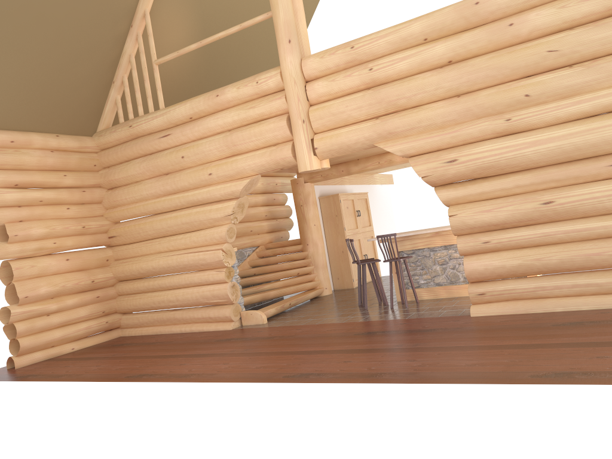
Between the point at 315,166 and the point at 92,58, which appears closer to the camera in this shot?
the point at 315,166

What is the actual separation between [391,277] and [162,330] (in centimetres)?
484

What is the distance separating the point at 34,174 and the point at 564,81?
926 cm

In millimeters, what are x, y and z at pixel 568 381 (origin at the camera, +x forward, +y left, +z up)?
(4446, -2198, -1276)

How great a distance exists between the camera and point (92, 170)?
37.6 feet

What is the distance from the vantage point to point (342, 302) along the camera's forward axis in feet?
36.5

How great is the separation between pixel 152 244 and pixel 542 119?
768 cm

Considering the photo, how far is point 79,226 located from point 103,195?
36.8 inches

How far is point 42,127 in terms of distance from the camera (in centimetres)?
1054

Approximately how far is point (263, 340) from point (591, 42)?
6171mm

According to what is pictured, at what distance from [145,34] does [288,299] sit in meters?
6.43

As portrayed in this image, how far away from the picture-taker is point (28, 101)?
10.0m

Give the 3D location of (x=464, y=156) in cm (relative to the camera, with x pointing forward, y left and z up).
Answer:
(755, -225, 103)

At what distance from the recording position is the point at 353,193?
45.9ft

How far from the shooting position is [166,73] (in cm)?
1227

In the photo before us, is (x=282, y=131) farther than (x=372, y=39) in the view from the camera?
Yes

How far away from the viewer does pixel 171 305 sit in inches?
422

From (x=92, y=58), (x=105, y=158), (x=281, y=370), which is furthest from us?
(x=105, y=158)

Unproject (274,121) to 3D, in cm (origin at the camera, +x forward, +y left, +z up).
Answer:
(919, 55, 188)

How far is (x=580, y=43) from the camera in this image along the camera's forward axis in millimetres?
6772

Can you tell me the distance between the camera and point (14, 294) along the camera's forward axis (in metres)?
10.1

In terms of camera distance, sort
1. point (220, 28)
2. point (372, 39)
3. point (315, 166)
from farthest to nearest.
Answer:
point (220, 28)
point (315, 166)
point (372, 39)

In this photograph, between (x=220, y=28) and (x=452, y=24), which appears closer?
(x=452, y=24)
